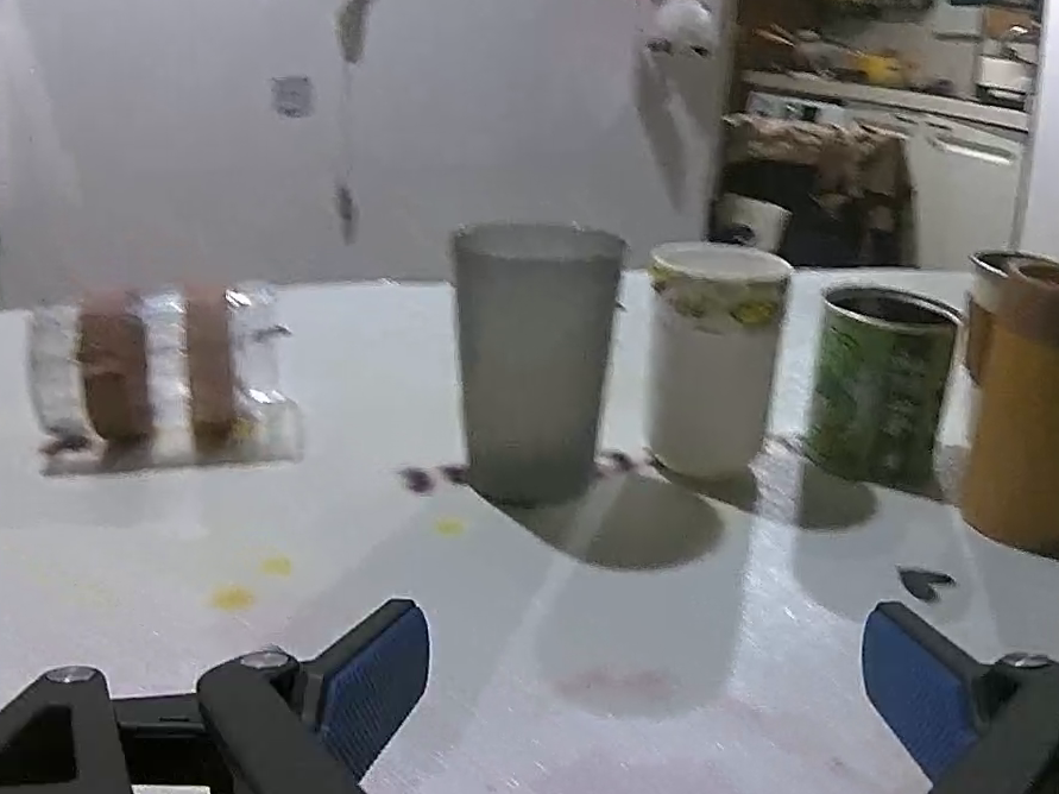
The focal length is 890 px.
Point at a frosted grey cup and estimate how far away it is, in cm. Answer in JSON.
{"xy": [534, 360], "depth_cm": 36.1}
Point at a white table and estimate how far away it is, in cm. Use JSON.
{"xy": [673, 684], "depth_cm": 28.2}
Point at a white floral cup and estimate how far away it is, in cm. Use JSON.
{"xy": [717, 357], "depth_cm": 38.7}
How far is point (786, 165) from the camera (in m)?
1.513
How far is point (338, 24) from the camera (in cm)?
111.0
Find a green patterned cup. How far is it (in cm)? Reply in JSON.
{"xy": [884, 397], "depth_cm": 41.2}
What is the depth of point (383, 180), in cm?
122.4
